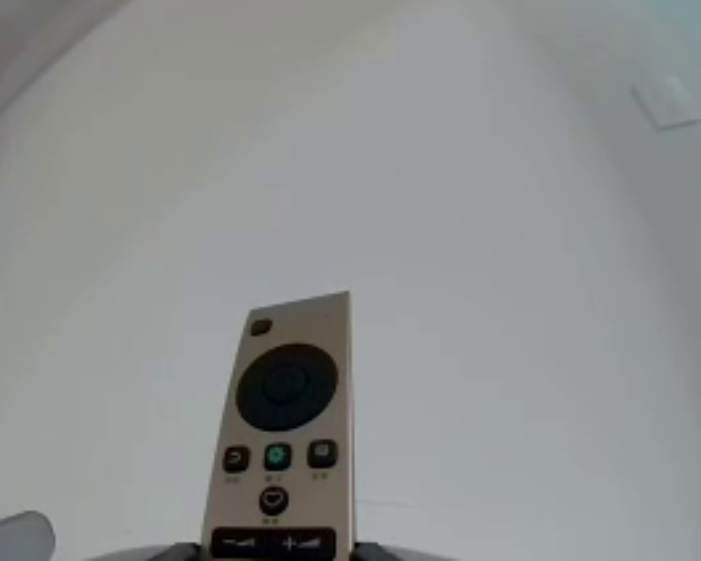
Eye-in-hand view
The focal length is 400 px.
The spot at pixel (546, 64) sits 61.2 cm from the camera.
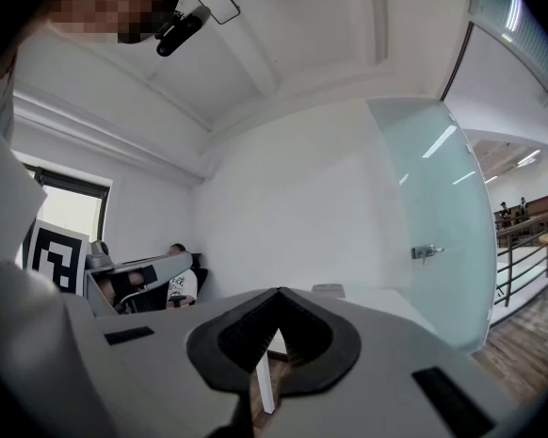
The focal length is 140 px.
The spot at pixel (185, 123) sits 175.1 cm from the camera.
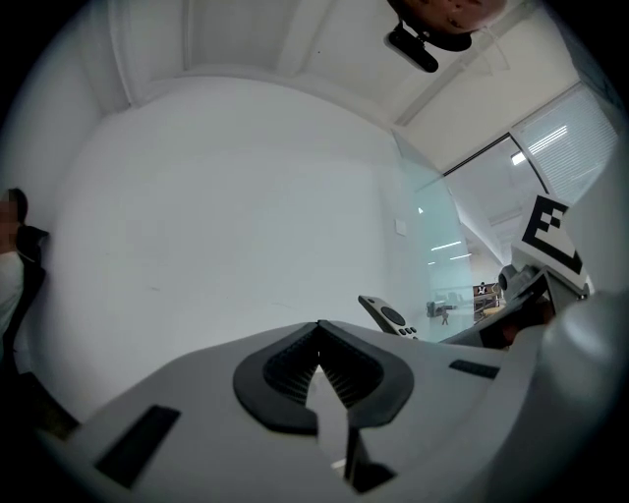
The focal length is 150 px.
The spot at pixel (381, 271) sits 65.9 cm from the camera.
